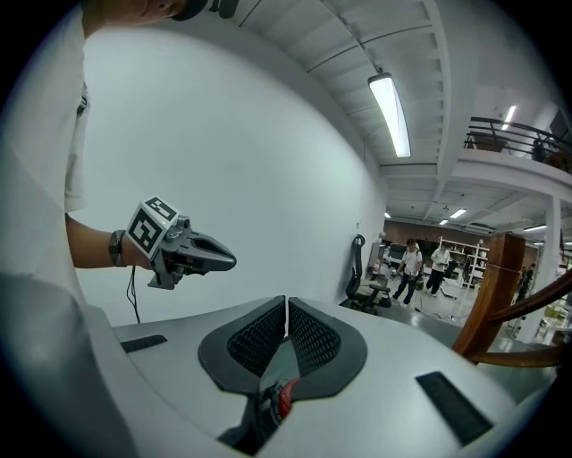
Compute the depth of the surface at x=252, y=197 in camera coordinates. I need it in centimetres. A rough figure will do. Digits only.
Answer: 71
Give the depth of the surface at x=342, y=294 relative to the camera. I need it in centimetres. A rough figure will do. Digits only.
Answer: 181
For this photo, is the surface at x=216, y=275 or the surface at x=389, y=301 closer to the camera?
Answer: surface at x=216, y=275
Tell me the distance from the camera to the surface at x=206, y=206. I need it in centimetres. A rough figure will do. Digits only.
Answer: 56
Range to the surface at x=341, y=275 (centimetres)? A rough figure will do. Digits only.
Answer: 164
Guess how far the surface at x=378, y=271 is from the lens. I need it in centimetres. A rough figure will do. Digits only.
Answer: 172
How far from the surface at x=342, y=294 is the surface at x=389, y=301 (centimetres)? A rough figure will do. Digits only.
Answer: 70
Please give distance of the surface at x=252, y=197 from the surface at x=378, y=271. I need it in centimetres. A rough figure will do. Digits only.
Answer: 199
